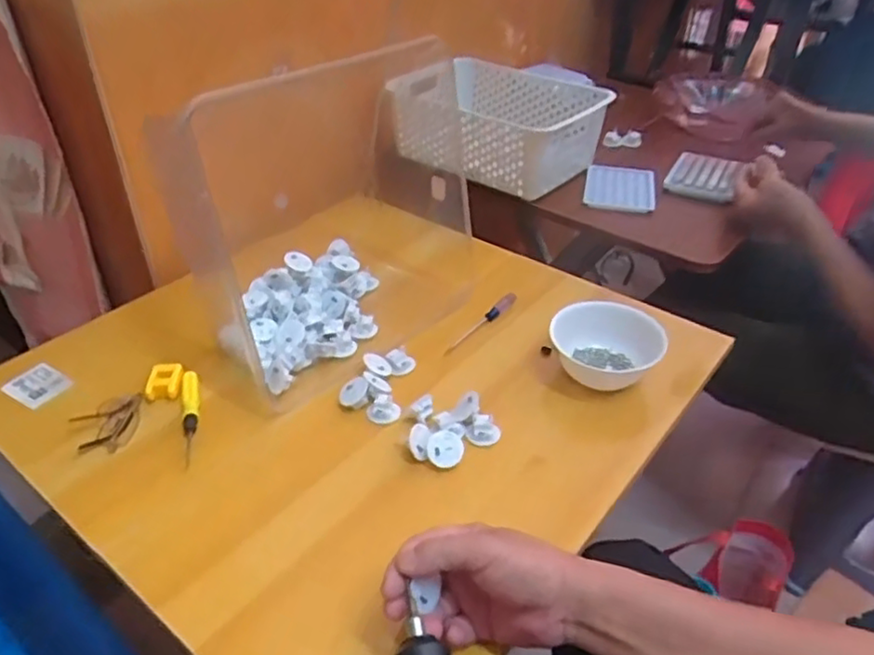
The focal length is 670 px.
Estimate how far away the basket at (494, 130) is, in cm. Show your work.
Edges: (386, 88), (600, 137)
Actual span across the view ≈ 34.0 cm
Apparent span = √((600 - 386)² + (137 - 88)²) = 220 px
Distance = focal length · actual span / apparent span = 670 · 34.0 / 220 = 103.5 cm
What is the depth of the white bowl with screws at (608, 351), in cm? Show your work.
Edges: (550, 340), (668, 340)
Actual span across the view ≈ 12.4 cm
Apparent span = 668 - 550 = 118 px
Distance = focal length · actual span / apparent span = 670 · 12.4 / 118 = 70.4 cm
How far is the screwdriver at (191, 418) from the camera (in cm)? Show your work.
Edges: (189, 370), (188, 465)
Actual span across the view ≈ 9.2 cm
Apparent span = √((189 - 188)² + (465 - 370)²) = 95 px
Distance = focal length · actual span / apparent span = 670 · 9.2 / 95 = 64.9 cm
